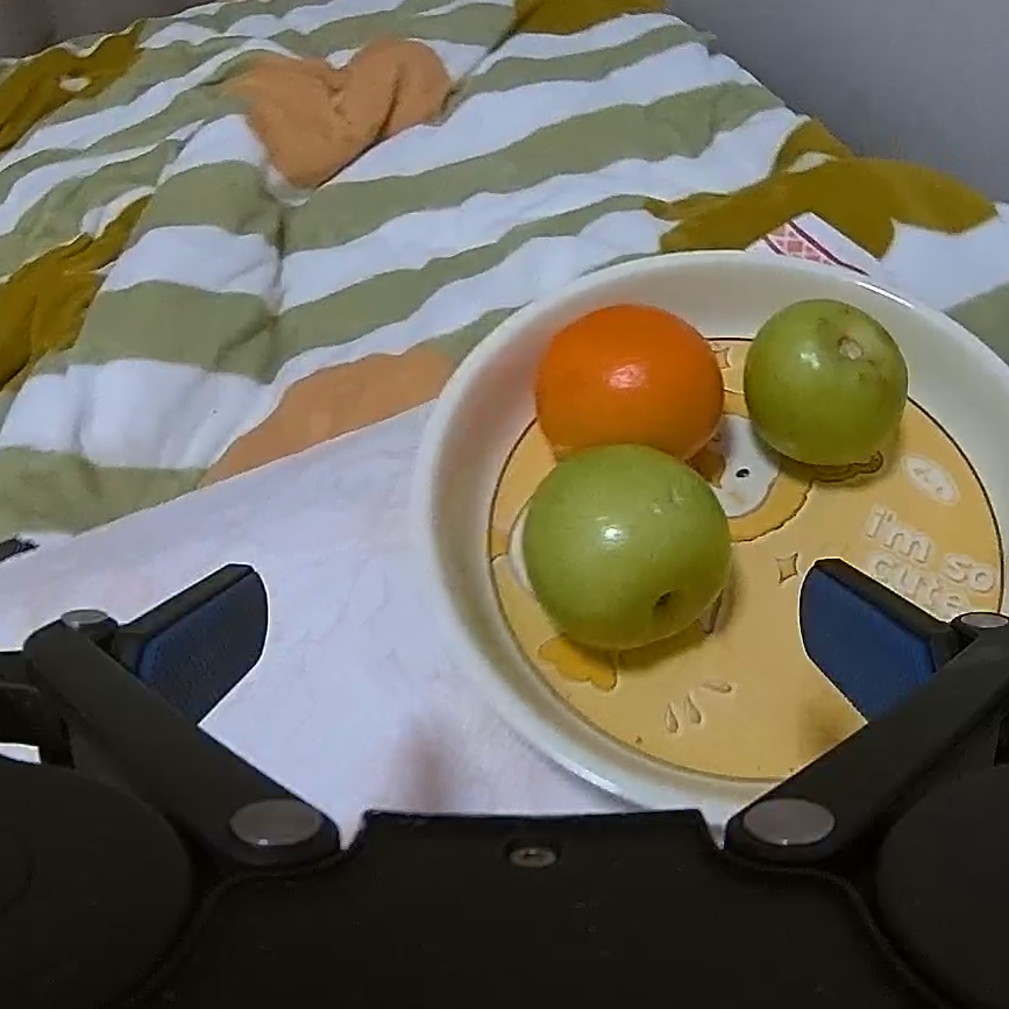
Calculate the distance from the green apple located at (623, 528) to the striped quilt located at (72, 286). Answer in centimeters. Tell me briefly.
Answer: Estimated: 55.7 cm.
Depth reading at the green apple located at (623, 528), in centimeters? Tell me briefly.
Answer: 20.8 cm or so.
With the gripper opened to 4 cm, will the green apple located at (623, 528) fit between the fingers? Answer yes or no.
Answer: no
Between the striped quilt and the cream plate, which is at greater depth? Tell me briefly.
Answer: The striped quilt, I'd say.
